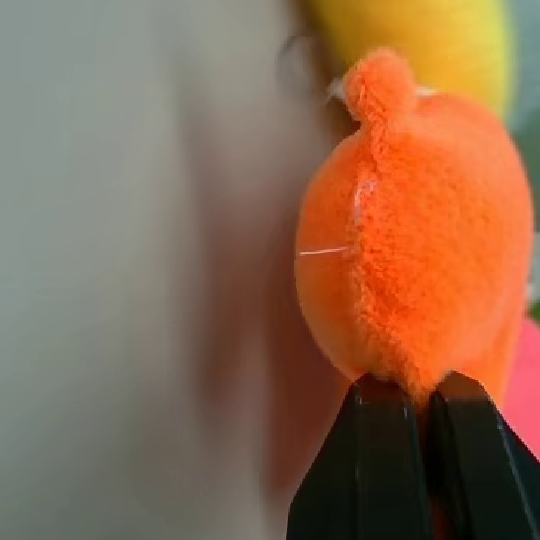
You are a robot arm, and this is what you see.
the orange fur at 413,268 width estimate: 41 mm
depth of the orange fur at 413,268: 87 mm
